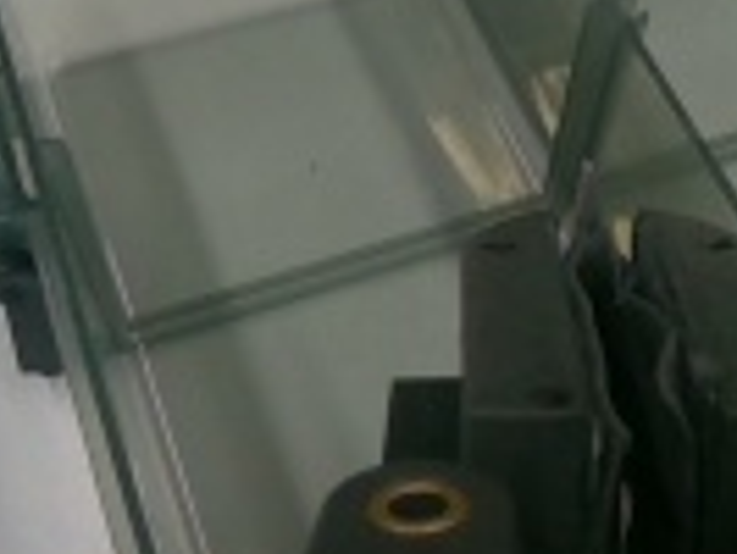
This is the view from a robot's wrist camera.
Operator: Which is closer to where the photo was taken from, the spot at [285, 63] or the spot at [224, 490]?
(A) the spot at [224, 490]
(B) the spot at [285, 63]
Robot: A
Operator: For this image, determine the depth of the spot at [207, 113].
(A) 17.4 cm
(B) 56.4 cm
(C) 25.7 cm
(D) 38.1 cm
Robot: A
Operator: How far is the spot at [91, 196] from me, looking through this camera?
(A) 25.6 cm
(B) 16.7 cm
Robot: B
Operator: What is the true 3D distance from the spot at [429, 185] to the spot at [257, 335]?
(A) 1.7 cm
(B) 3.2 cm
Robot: B
